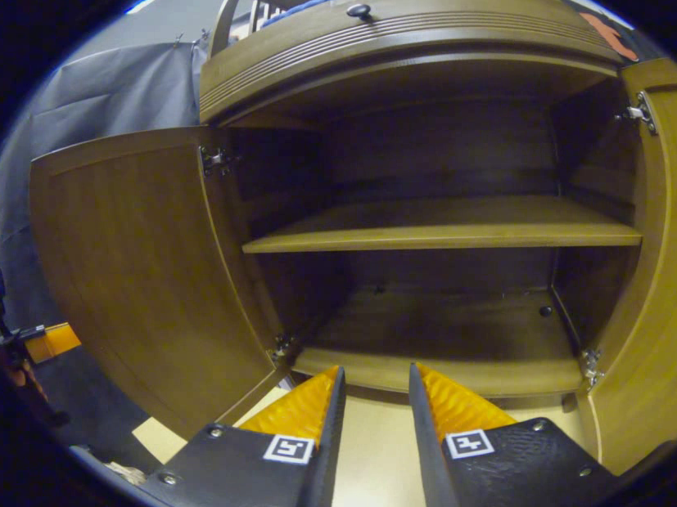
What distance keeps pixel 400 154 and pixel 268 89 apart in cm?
33.1

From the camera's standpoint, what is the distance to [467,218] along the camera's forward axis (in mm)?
297

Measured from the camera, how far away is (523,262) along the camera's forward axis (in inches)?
20.08

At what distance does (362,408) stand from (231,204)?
48.8cm

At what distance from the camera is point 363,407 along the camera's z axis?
44.6cm

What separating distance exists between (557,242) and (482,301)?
41.7cm

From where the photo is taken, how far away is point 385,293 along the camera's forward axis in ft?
2.258

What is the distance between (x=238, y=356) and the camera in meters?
0.361

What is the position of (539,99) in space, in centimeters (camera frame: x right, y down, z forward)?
(34.9, -33.1, 29.1)

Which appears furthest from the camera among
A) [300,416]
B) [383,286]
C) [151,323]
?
[383,286]

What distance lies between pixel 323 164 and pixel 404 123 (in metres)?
0.211

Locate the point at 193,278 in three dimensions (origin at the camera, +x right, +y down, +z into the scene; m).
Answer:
(-0.192, 0.035, 0.308)

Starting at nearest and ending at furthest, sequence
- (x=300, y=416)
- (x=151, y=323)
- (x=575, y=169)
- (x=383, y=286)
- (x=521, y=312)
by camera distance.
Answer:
(x=300, y=416) < (x=151, y=323) < (x=575, y=169) < (x=521, y=312) < (x=383, y=286)

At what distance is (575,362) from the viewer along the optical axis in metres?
0.274

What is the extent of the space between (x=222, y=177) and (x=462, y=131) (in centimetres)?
44.2

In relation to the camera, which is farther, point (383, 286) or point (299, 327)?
point (383, 286)

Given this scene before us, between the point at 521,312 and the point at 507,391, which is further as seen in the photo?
the point at 521,312

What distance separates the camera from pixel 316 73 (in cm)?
22.4

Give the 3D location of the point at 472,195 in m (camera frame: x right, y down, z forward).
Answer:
(0.256, -0.130, 0.450)

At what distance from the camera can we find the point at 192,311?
0.994 feet

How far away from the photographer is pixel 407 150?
49.1 centimetres

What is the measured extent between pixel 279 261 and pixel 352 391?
1.147 feet

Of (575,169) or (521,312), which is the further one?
(521,312)
